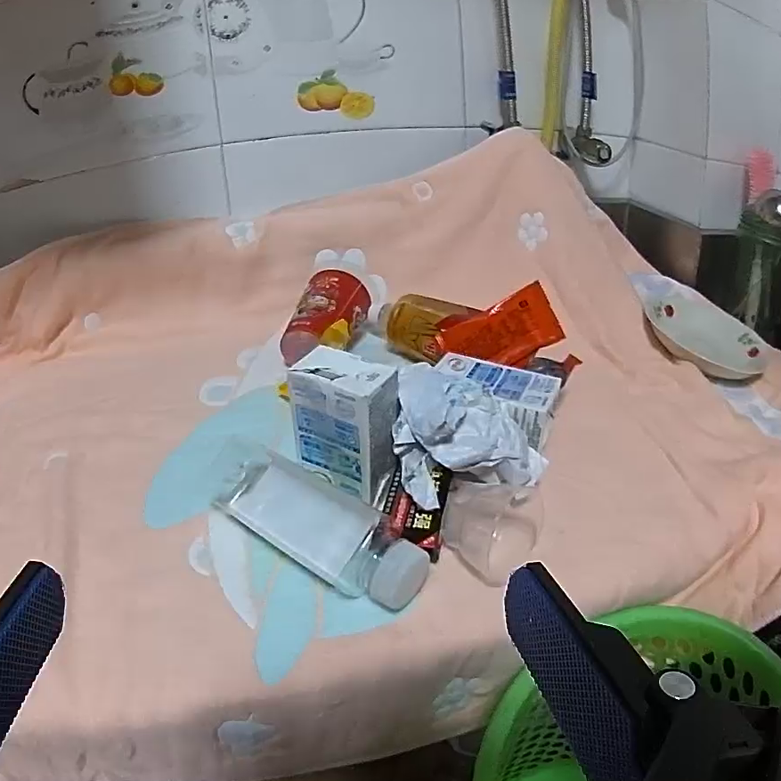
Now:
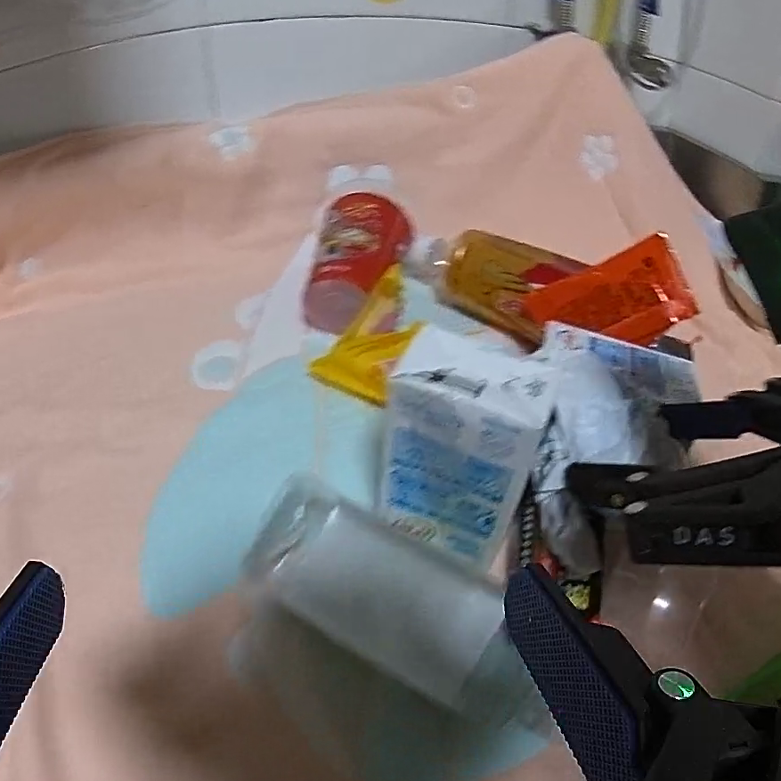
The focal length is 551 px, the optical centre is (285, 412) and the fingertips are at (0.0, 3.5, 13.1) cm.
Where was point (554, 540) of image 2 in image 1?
[406, 483]
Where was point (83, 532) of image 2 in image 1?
[109, 483]
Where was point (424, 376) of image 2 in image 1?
[307, 370]
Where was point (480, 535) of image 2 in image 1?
[356, 480]
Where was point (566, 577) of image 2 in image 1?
[416, 508]
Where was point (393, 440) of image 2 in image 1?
[296, 414]
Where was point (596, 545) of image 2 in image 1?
[435, 488]
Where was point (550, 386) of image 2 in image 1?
[385, 376]
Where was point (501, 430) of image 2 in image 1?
[345, 399]
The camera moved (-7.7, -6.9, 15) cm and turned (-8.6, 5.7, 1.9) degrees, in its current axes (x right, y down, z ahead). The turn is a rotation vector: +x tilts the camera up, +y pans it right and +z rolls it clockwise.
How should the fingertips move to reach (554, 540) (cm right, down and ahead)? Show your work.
Same point in image 1: (406, 483)
Lens distortion: too large to triangulate
Depth: about 22.2 cm
Right of the camera: about 12.1 cm
Down from the camera: about 5.7 cm
From the fingertips = (right, down, depth) - fingertips = (12.1, 5.7, 22.2) - (0.0, 3.5, 13.1) = (12.1, 2.2, 9.1) cm
Between the fingers? no
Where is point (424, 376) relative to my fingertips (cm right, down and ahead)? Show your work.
Same point in image 1: (307, 370)
Lens distortion: small
Corrected for the turn = (307, 370) rotated by (8.6, -5.7, -1.9) degrees = (249, 285)
Shift in x = 249 - 424 = -175 px
Pixels from centre = 249 - 285 = -36 px
Depth = (focal length * move right - pixels from centre * move ahead) / shift = (551 * (-7.7) - (-36) * 15) / (-175) = (-4242.7 - (-540)) / (-175) = -3702.7 / (-175) = 21.2 cm
Right of the camera: about 5.5 cm
Down from the camera: about -1.4 cm
From the fingertips = (right, down, depth) - fingertips = (5.5, -1.4, 21.2) - (0.0, 3.5, 13.1) = (5.5, -4.9, 8.1) cm
Between the fingers? no
